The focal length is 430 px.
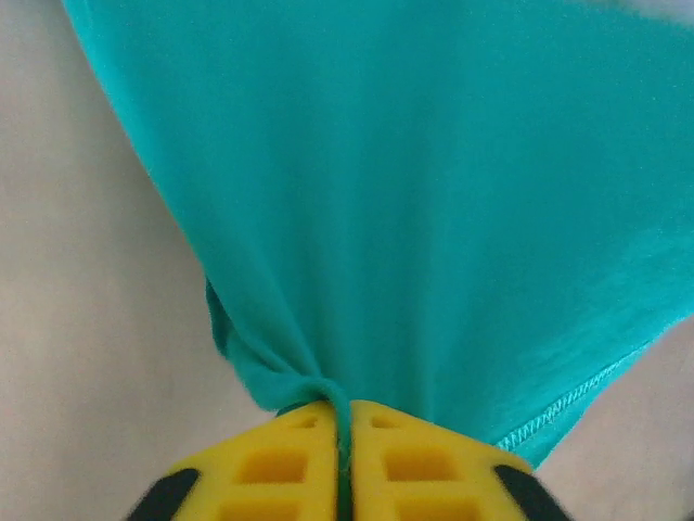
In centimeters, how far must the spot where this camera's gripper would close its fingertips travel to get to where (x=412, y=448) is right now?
2.5

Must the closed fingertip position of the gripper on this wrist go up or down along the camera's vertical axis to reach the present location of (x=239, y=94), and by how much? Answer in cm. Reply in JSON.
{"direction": "up", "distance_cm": 13.6}

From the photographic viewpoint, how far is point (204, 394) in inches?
10.32

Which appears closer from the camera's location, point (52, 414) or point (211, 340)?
point (52, 414)

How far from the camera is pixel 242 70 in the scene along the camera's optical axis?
0.26 meters

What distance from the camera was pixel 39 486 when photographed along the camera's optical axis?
0.702 feet

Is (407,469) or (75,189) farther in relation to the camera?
(75,189)

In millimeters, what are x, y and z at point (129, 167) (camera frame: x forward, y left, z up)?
(281, 140, 63)

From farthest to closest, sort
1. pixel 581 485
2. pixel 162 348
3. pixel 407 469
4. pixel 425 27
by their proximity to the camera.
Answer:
pixel 581 485 > pixel 425 27 > pixel 162 348 > pixel 407 469

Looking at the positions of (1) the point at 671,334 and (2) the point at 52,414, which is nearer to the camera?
(2) the point at 52,414

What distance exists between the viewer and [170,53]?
246 millimetres

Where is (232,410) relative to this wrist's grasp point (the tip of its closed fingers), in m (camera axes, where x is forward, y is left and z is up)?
(0.174, 0.069, -0.058)

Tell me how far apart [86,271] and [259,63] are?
0.541 feet

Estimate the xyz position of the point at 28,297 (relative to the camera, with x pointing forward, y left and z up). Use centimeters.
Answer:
(23.5, 17.4, -2.0)

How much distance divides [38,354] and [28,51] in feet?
0.64

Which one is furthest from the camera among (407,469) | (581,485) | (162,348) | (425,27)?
(581,485)

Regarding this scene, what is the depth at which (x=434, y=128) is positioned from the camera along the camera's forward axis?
11.84 inches

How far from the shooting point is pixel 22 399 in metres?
0.22

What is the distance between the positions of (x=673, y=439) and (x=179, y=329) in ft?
1.76

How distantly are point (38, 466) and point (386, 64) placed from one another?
0.32 m

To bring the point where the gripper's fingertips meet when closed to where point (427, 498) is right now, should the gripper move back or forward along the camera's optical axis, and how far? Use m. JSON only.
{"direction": "back", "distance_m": 0.034}

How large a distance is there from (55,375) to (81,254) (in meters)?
0.07

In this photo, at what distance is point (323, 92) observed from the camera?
0.27 m

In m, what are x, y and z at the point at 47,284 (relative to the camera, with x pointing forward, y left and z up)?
(0.240, 0.167, -0.013)

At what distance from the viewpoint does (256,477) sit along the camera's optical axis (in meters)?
0.07

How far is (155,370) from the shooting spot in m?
0.25

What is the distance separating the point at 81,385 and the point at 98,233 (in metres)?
0.09
